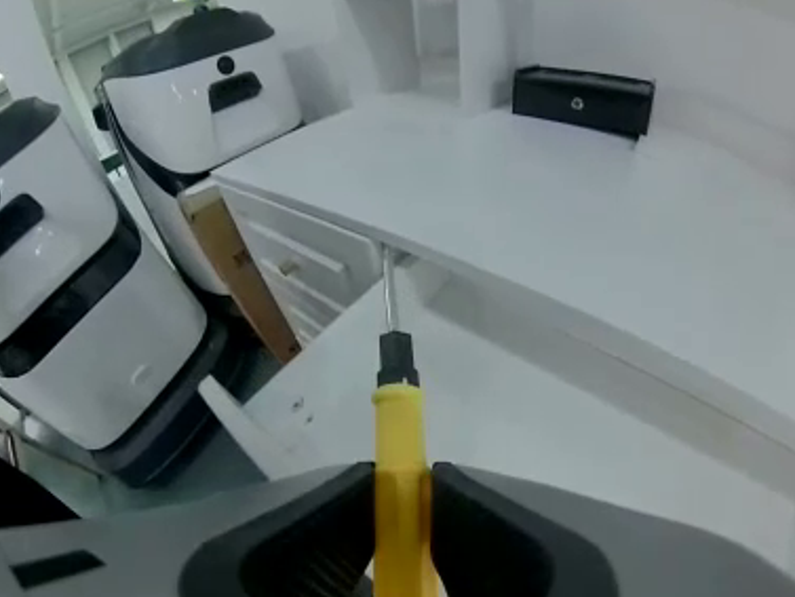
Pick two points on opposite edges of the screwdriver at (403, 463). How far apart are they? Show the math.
True size ≈ 1.8 cm
Edge pixels: (374, 465), (427, 463)
Apparent size = sqrt((427 - 374)^2 + (465 - 463)^2) = 53 px
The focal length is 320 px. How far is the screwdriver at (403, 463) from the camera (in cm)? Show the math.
Distance = focal length * true size / apparent size = 320 * 1.8 / 53 = 10.9 cm
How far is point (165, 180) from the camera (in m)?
0.723
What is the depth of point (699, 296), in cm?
20.1
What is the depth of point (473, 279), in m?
0.249
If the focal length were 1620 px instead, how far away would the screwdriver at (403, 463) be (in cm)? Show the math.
Distance = focal length * true size / apparent size = 1620 * 1.8 / 53 = 55.0 cm
